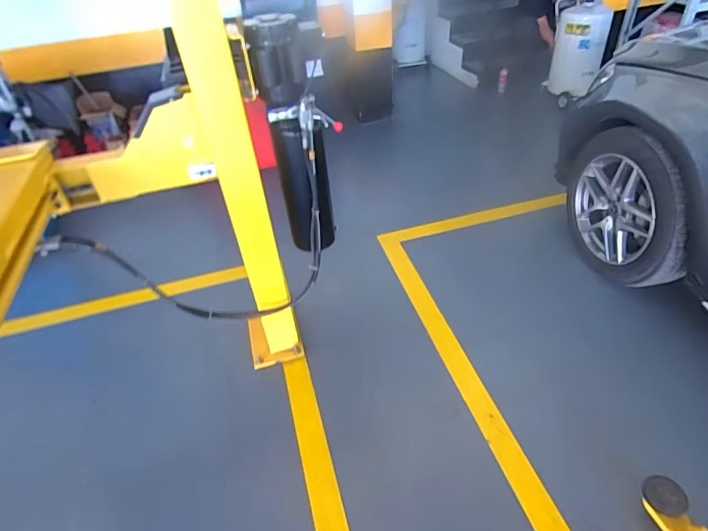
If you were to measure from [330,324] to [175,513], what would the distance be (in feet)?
3.68

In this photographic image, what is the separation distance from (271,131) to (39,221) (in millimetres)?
726

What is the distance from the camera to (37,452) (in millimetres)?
1467

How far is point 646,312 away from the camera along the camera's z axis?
6.407 ft

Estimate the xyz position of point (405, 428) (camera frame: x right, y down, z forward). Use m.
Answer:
(0.205, 0.643, 1.744)

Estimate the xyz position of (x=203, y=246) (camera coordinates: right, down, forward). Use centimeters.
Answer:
(-79.4, -10.3, 233.5)

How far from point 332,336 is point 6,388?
1.40 metres

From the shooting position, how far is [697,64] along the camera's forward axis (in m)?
1.98

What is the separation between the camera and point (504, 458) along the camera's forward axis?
157.8 cm

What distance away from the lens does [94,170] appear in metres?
1.37

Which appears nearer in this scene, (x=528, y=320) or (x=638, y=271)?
(x=638, y=271)

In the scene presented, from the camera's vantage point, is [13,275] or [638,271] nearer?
[13,275]

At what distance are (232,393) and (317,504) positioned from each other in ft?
2.35

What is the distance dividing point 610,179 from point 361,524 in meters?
1.77

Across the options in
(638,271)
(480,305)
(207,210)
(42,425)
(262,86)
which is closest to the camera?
(262,86)

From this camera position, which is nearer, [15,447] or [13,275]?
[13,275]

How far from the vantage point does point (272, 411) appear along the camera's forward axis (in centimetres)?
201.7

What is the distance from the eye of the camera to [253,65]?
1286 millimetres

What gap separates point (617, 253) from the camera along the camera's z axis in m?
2.07

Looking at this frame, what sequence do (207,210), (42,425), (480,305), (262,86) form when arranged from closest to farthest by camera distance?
(262,86), (42,425), (207,210), (480,305)

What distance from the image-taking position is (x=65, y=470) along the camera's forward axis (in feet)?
5.05

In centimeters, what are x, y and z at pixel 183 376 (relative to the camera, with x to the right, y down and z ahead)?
(-74.8, 48.6, 193.0)

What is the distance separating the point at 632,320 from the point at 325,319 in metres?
1.51
